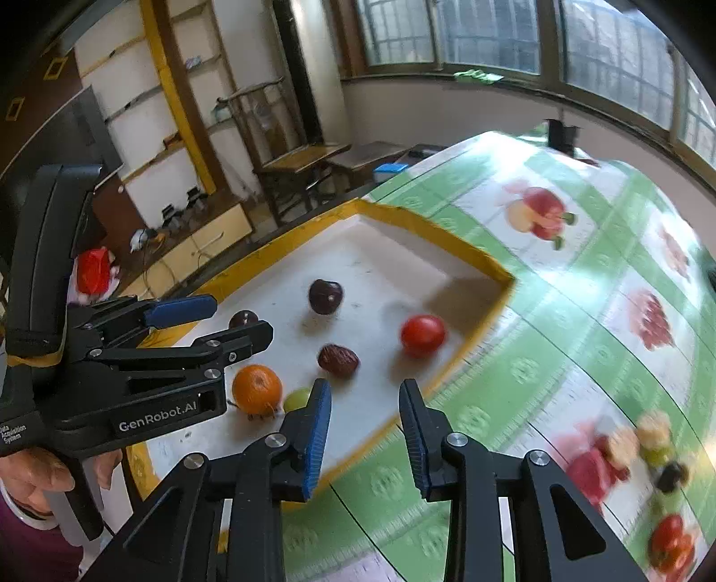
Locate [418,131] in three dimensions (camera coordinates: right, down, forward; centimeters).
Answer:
(34.5, -111.2, 134.6)

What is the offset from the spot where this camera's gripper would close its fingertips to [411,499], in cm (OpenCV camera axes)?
(3.0, 7.4, 1.0)

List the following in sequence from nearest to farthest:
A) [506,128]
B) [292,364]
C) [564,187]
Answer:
[292,364] → [564,187] → [506,128]

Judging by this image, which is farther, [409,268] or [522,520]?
[409,268]

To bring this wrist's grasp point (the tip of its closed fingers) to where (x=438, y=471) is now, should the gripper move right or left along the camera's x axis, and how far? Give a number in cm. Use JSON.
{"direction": "right", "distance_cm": 2.2}

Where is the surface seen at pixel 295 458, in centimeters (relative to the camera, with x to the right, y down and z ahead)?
(-1.9, 4.2, 7.3)

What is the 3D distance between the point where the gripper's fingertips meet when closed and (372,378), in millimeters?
64

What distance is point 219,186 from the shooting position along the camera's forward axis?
63.68 inches

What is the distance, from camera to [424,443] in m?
0.078

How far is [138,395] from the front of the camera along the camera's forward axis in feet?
0.234

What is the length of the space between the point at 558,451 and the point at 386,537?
4.95 inches

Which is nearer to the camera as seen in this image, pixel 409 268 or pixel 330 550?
pixel 330 550

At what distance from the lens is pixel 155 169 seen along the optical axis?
4.051ft

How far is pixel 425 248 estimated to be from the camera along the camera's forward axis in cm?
23.7

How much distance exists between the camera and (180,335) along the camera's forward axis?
8.88 inches

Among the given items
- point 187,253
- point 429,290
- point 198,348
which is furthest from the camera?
point 187,253

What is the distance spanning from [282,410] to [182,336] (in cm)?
13.3

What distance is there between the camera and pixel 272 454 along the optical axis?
71 mm

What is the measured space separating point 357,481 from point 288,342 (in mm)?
122

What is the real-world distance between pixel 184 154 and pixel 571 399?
2.093 meters

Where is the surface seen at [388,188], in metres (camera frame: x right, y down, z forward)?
(0.034, -0.155, 0.304)

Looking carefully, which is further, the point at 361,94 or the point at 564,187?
the point at 361,94

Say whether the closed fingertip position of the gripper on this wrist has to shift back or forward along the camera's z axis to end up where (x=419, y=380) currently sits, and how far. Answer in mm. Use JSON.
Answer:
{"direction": "forward", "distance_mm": 56}

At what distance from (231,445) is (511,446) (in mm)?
197

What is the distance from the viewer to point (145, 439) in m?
0.072

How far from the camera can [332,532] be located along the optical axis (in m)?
0.132

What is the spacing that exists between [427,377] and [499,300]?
73mm
